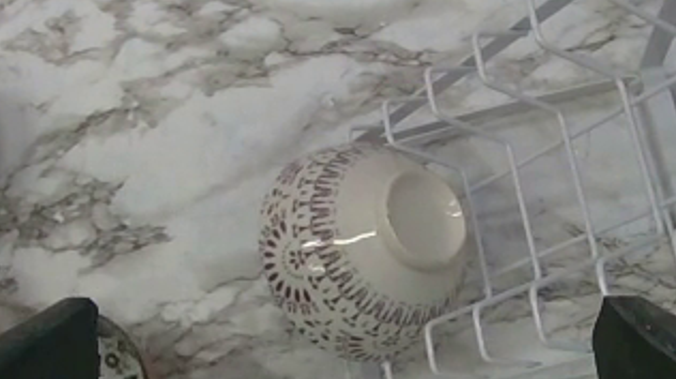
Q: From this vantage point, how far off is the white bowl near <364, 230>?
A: Its depth is about 38.0 cm.
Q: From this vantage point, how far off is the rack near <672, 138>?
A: Its depth is about 47.7 cm.
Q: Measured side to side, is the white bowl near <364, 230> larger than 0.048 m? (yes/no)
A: yes
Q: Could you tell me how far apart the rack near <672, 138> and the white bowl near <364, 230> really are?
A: Straight line: 20.4 cm.
